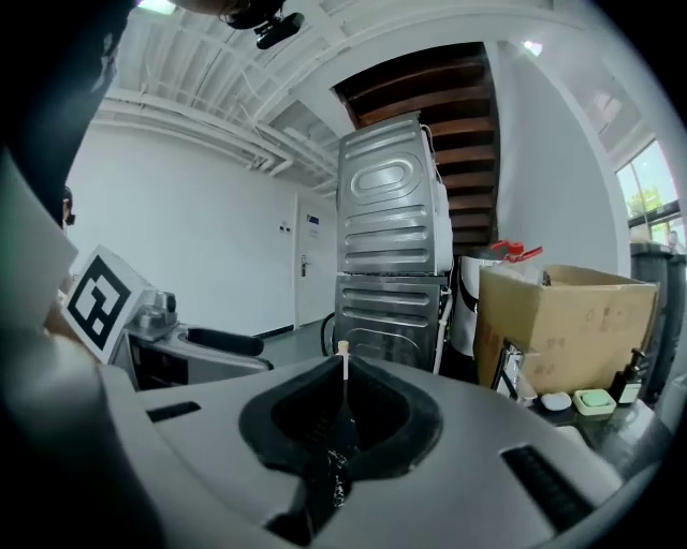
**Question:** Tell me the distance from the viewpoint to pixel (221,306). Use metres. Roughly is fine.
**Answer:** 1.6 m

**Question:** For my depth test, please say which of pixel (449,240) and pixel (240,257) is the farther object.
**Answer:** pixel (240,257)

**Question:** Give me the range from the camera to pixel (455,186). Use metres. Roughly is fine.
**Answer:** 1.4 m

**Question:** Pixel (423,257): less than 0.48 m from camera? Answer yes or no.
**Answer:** no

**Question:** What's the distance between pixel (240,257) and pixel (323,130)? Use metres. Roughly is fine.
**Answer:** 1.9 m

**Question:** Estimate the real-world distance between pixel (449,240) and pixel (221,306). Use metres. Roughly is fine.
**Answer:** 2.2 m

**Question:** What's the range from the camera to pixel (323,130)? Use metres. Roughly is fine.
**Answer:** 1.6 m

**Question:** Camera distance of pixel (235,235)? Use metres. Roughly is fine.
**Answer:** 1.7 m

